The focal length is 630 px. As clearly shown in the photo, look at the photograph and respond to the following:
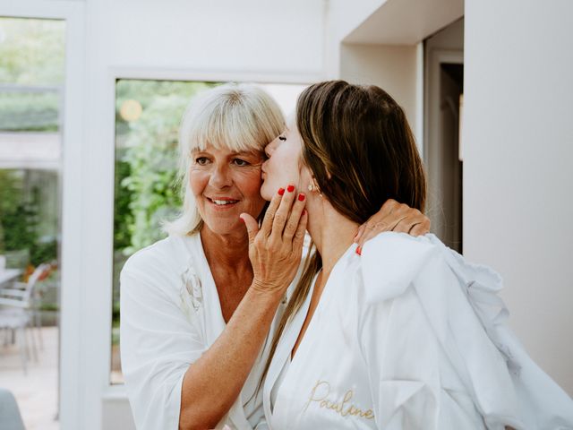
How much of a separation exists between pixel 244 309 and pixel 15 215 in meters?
3.91

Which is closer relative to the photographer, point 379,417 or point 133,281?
point 379,417

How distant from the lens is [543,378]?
42.6 inches

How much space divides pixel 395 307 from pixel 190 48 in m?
2.68

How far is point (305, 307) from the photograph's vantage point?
1.54 meters

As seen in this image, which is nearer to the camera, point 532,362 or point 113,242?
point 532,362

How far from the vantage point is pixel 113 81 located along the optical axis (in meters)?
3.42

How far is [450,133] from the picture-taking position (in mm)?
2984

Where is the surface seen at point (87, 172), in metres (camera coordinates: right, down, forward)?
(-1.10, -0.23, 3.46)

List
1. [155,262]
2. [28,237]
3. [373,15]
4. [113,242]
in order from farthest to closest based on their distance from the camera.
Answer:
[28,237] > [113,242] > [373,15] > [155,262]

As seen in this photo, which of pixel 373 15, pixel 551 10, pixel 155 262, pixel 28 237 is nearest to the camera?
pixel 551 10

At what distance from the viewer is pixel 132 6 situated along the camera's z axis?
11.0ft

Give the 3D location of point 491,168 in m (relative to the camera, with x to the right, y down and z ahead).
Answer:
(0.54, -0.12, 1.65)

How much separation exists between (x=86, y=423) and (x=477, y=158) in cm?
275

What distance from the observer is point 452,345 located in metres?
1.03

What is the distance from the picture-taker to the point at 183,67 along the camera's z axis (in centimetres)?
342

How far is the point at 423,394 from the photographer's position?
40.7 inches

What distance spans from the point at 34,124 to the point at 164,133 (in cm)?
159

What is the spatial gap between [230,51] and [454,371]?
9.01 ft

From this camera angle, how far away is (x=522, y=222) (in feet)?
4.96

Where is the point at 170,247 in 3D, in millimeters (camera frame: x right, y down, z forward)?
(-317, 89, 1713)

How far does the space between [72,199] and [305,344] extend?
2521 millimetres

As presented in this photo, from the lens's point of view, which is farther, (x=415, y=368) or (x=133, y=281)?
(x=133, y=281)
